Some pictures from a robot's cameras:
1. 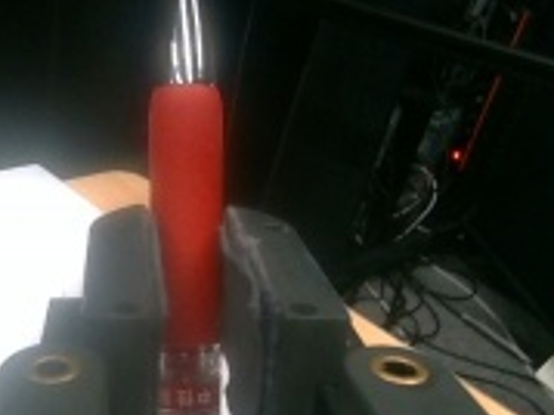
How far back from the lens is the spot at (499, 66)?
1.01 meters
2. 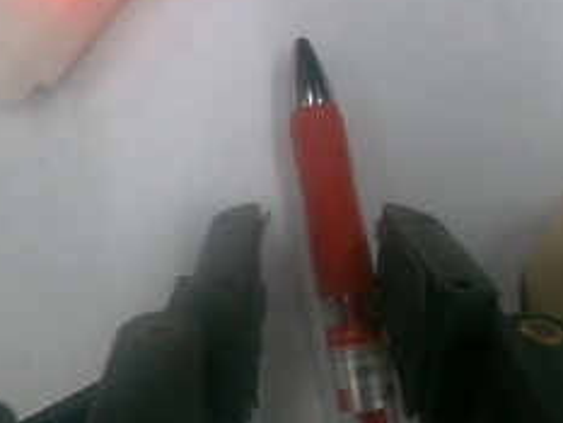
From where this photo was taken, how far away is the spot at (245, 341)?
0.07 meters
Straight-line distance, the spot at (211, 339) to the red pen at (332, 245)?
0.04 meters
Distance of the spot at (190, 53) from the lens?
0.12 meters
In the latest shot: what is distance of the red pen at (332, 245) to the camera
0.10 meters
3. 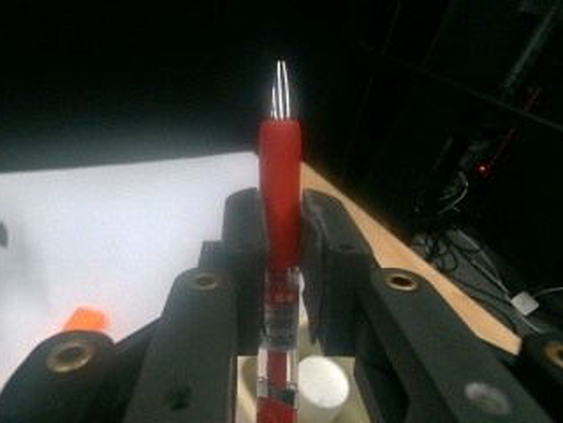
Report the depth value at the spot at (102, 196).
0.42 meters
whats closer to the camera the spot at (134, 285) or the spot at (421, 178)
the spot at (134, 285)
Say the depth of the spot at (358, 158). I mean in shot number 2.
0.12 meters
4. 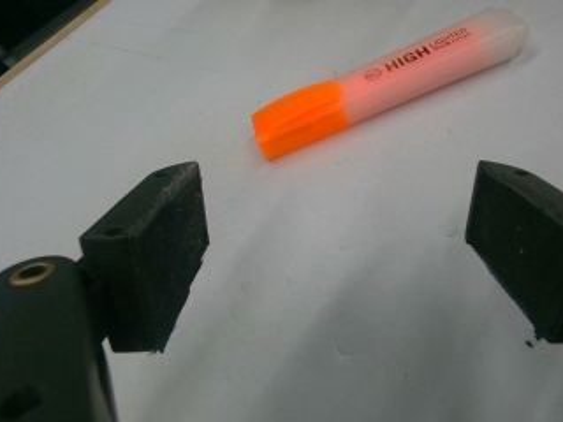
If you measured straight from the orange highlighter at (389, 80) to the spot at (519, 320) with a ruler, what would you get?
0.10 meters
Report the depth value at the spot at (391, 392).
0.10 meters
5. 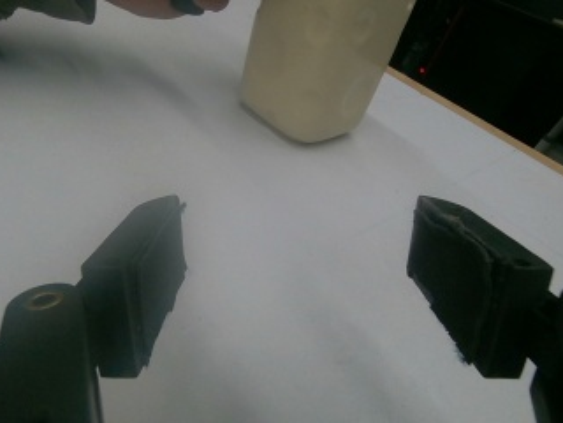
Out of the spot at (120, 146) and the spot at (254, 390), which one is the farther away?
the spot at (120, 146)
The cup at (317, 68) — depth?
0.24 meters
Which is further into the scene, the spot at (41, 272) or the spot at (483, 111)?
the spot at (483, 111)
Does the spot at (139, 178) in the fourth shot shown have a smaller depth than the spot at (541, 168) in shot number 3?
yes
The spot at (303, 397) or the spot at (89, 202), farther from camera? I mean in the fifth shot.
the spot at (89, 202)
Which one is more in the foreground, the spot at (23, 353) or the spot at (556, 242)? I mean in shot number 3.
the spot at (23, 353)
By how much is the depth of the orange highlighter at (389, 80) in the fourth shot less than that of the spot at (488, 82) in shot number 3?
1.41 meters
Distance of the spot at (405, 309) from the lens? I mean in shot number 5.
0.19 meters
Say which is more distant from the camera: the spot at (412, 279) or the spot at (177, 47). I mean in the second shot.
the spot at (177, 47)
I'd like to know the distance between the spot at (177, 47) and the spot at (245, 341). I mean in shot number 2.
0.07 meters
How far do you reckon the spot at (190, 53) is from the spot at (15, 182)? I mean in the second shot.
0.05 meters
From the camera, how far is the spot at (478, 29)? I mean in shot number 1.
1.82 meters
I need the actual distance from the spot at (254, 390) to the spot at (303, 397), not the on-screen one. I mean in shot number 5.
0.02 meters
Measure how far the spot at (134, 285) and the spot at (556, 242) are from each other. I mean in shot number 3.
1.59 meters
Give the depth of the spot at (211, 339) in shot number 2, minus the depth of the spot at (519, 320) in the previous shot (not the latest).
-0.03 meters
